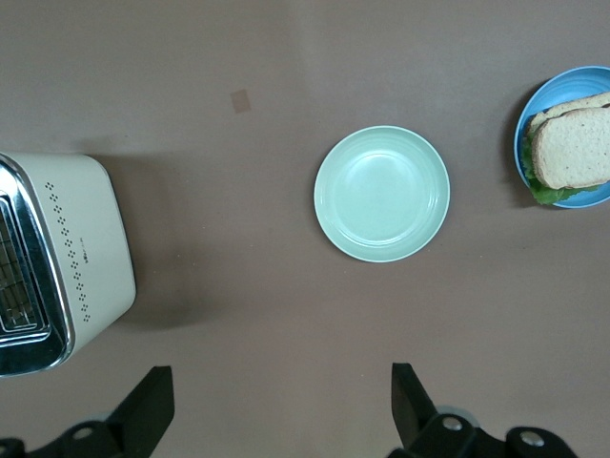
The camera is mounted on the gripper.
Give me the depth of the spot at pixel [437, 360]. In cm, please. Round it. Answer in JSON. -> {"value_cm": 61}
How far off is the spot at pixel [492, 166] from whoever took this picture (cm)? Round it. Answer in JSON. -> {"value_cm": 55}
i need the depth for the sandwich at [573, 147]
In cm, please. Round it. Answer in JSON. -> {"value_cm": 49}
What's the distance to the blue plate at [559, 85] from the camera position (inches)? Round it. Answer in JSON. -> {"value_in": 21}
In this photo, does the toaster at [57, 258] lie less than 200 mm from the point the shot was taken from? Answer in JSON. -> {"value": false}
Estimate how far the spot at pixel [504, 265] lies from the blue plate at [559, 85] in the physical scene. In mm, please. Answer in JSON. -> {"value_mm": 274}
